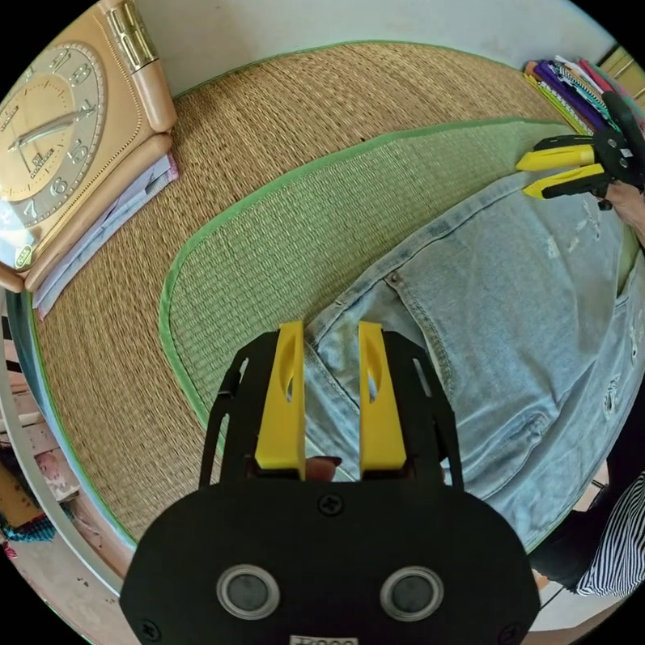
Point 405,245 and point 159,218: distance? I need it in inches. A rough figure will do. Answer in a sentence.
As the crow flies, point 405,245 to point 159,218 is 12 inches.
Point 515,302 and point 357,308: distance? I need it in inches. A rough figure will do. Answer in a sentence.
As the crow flies, point 515,302 to point 357,308 is 9 inches.
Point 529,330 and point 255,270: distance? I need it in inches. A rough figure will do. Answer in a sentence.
As the crow flies, point 529,330 to point 255,270 is 14 inches.
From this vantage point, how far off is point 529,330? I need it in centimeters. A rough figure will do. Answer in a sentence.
Seen from the camera, point 529,330 lies at a depth of 23 centimeters.
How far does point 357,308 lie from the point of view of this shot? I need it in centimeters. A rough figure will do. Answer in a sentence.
Looking through the camera, point 357,308 is about 21 centimeters away.
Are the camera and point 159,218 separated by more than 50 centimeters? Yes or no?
No.
